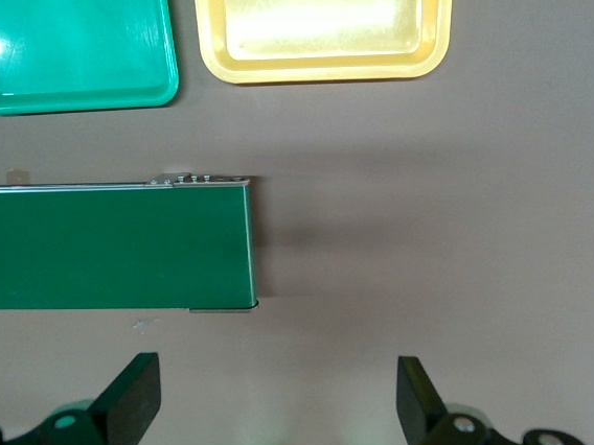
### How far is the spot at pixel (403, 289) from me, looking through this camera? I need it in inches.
21.5 in

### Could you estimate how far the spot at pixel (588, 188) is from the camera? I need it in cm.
48.6 cm

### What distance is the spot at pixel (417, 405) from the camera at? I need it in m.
0.118 m

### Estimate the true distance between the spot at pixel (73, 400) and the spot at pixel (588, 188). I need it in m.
0.795 m

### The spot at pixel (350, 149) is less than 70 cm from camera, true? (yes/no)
Yes

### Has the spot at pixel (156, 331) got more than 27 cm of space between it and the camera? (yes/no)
Yes

